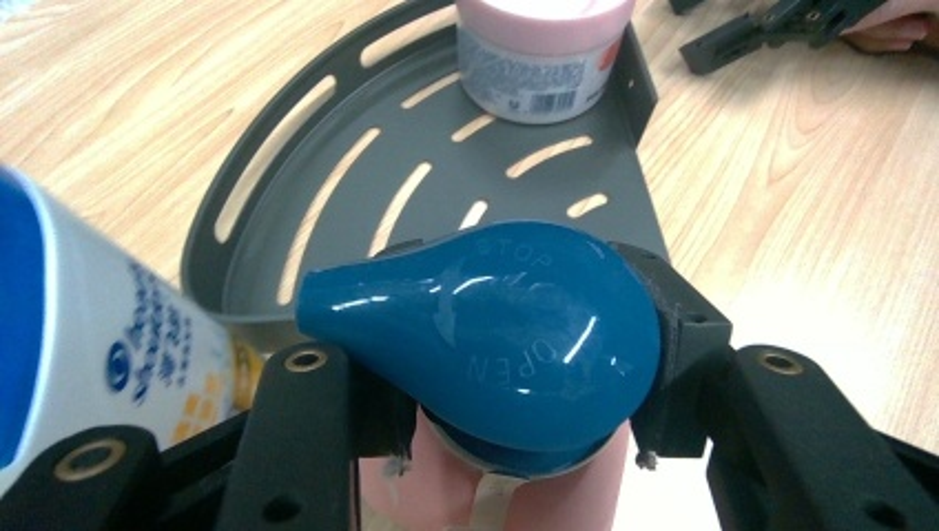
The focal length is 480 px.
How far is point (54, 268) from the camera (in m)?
0.086
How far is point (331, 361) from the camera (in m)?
0.073
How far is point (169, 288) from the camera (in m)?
0.129
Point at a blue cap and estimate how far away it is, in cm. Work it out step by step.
Location: (21, 233)
Endpoints: (22, 189), (22, 436)
Apparent size = 436 − 189 = 247 px
Real size ≈ 4.4 cm
Depth = focal length × real size / apparent size = 480 × 4.4 / 247 = 8.6 cm
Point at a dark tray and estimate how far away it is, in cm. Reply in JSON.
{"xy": [415, 182], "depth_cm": 26.7}
